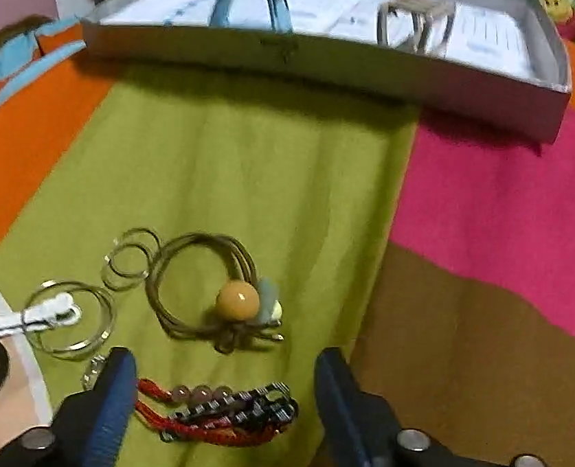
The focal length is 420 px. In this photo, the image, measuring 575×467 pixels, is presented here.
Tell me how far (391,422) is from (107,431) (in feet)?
0.207

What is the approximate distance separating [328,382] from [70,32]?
1.050 m

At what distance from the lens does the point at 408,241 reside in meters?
0.167

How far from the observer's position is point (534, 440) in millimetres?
115

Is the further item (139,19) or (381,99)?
(139,19)

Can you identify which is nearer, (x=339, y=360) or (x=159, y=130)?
(x=339, y=360)

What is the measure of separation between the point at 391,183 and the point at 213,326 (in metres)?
0.102

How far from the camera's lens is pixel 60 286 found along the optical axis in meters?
0.196

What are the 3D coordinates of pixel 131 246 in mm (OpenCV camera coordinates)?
(-82, 6, 212)

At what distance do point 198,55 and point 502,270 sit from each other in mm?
213

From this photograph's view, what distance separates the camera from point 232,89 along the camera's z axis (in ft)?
0.835

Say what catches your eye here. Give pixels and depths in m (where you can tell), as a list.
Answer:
- bracelet (218,408)
- colour-blocked bed (527,226): 0.170 m
- grey tray (328,62): 0.217 m

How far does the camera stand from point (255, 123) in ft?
0.782

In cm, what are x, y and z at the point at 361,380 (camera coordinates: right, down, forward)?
(2.5, 4.8, 13.3)

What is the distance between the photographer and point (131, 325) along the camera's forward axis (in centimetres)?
18.4

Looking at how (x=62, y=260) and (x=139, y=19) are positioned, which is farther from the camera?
(x=139, y=19)

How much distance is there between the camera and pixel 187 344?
0.177 metres

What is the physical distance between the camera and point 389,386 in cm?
13.1
